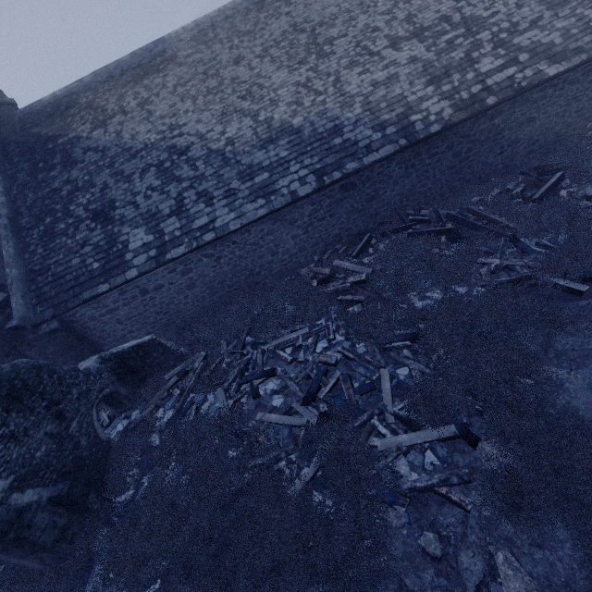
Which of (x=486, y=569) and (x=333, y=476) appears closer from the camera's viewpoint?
(x=486, y=569)

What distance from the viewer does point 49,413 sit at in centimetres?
685

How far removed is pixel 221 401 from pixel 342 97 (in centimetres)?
1096

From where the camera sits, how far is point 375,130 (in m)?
10.2

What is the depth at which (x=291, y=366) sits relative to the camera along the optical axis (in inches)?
325

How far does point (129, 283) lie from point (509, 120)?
14.8 meters

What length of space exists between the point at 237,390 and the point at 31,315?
27.6 feet

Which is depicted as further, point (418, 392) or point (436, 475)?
point (418, 392)

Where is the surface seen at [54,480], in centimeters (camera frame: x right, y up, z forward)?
(-524, -400, 641)

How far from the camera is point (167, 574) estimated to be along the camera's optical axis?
18.2 ft

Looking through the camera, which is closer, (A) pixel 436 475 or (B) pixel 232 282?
(A) pixel 436 475

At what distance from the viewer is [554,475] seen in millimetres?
4449

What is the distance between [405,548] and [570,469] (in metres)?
2.70

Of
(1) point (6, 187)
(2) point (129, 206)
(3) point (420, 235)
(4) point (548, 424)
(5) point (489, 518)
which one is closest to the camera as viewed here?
(5) point (489, 518)

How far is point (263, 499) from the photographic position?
5551mm

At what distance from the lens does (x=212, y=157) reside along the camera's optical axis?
1087 centimetres

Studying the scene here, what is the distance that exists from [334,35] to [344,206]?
6.61 metres

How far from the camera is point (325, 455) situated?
5.86 m

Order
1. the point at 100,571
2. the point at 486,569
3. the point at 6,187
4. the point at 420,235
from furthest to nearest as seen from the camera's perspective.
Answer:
1. the point at 6,187
2. the point at 420,235
3. the point at 100,571
4. the point at 486,569

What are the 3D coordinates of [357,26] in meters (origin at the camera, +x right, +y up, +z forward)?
(2.32, 10.19, 11.19)

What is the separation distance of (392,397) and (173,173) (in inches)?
413

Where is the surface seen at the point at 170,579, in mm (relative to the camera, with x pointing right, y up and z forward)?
(-2233, -5051, 5273)

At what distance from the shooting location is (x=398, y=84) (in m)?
10.4
